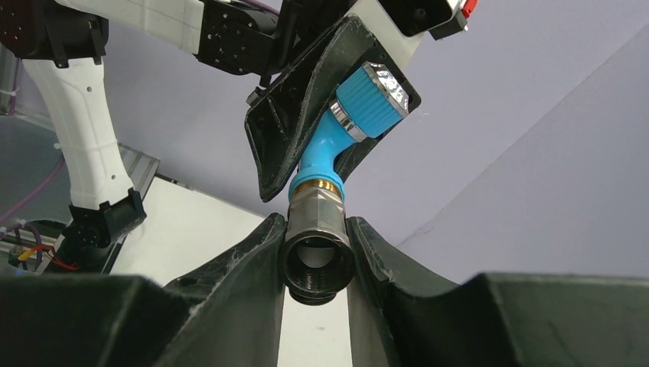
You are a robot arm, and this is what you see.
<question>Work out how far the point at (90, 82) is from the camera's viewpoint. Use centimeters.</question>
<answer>39.9 cm</answer>
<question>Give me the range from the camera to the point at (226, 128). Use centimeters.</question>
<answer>73.3 cm</answer>
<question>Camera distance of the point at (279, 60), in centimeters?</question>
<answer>29.8 cm</answer>
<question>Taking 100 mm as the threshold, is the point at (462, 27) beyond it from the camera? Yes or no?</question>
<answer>yes</answer>
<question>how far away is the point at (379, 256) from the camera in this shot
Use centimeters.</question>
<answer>9.4 cm</answer>
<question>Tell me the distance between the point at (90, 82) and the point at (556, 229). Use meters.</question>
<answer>0.850 m</answer>
